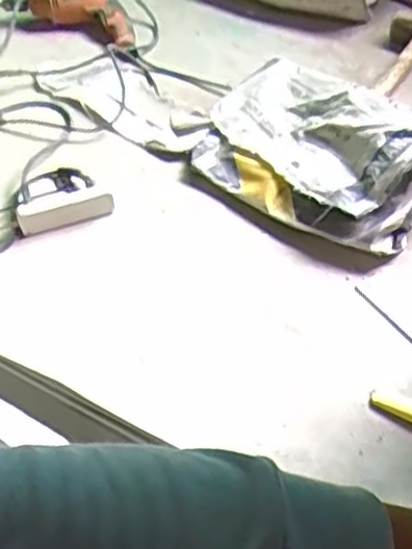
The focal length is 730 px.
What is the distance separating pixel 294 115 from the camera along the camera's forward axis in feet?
4.109

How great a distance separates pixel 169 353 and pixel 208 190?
0.275 m

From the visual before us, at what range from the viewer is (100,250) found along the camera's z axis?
1.162 m

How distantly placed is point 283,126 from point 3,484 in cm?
107.4

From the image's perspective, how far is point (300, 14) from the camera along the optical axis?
1.520m

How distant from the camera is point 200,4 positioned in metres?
1.541

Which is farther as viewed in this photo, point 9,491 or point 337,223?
point 337,223

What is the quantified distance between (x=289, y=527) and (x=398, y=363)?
2.314 feet

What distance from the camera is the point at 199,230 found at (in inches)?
45.51

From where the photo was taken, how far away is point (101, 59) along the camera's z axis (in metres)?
1.479

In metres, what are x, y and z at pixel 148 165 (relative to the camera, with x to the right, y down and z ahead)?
(-0.091, -0.175, 1.265)

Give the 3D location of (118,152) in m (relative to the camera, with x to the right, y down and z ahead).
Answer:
(-0.142, -0.199, 1.284)

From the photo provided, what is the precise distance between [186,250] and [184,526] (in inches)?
35.55

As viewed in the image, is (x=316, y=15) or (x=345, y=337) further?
(x=316, y=15)

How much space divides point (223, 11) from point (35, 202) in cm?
61.9

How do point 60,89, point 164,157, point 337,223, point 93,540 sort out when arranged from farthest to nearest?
1. point 60,89
2. point 164,157
3. point 337,223
4. point 93,540

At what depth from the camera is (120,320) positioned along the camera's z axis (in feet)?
3.733

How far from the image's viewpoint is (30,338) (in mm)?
1167

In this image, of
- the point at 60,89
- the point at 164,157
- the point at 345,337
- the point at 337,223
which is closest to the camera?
the point at 345,337

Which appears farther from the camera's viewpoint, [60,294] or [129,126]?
[129,126]

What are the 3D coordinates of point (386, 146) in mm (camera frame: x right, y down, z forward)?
(272, -189, 1094)

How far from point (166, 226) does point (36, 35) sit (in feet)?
2.058

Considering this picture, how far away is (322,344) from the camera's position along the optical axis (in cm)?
98.2
